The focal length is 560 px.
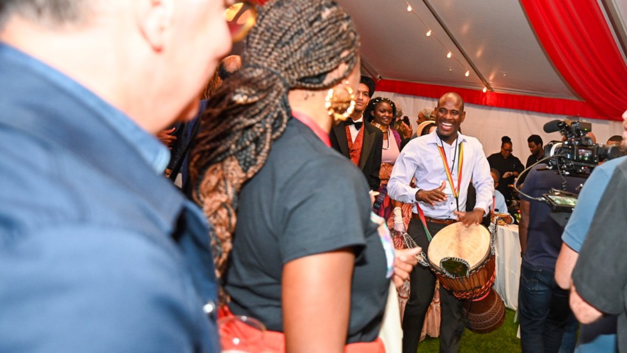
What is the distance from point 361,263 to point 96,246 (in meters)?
1.05

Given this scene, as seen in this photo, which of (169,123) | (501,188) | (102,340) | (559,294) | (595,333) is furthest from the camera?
(501,188)

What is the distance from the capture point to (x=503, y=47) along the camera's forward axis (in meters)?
8.49

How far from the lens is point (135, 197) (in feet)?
2.03

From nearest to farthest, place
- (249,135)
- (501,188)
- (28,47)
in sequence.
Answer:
(28,47) < (249,135) < (501,188)

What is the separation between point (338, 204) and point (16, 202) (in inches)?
35.2

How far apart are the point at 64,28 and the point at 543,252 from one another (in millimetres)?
3812

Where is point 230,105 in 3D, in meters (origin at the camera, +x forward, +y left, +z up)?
(1.52, 0.23, 0.19)

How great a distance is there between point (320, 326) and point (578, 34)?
6.74 metres

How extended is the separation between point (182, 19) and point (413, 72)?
11.5 meters

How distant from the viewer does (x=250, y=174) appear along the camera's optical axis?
1.49m

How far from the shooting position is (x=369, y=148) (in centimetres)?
485

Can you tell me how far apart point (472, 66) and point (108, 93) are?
974 cm

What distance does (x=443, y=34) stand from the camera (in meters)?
9.14

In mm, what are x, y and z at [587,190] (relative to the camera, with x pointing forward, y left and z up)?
(2373, -1154, -59)

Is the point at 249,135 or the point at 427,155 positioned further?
the point at 427,155

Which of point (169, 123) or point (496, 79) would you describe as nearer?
point (169, 123)

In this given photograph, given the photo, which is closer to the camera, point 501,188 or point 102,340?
point 102,340

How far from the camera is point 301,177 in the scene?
55.0 inches

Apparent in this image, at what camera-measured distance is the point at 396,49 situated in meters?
10.8

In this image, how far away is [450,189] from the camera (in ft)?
14.6

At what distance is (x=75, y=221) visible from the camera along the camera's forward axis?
1.75 feet

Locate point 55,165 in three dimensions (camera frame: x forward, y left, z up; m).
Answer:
(0.56, 0.26, 0.01)
